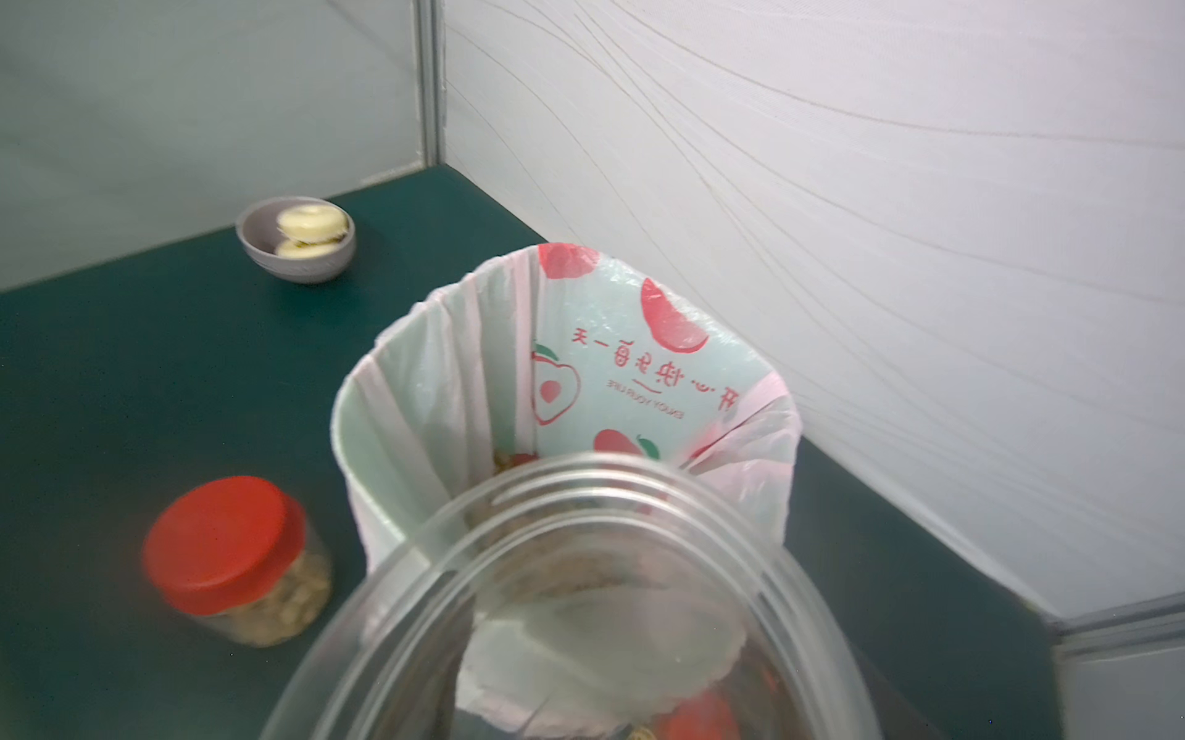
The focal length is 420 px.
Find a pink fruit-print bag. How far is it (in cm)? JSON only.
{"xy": [553, 356], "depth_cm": 33.1}
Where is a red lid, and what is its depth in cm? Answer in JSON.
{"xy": [224, 541], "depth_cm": 24.8}
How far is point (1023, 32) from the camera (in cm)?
33.3
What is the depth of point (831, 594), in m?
0.480
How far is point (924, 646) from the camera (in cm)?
47.2
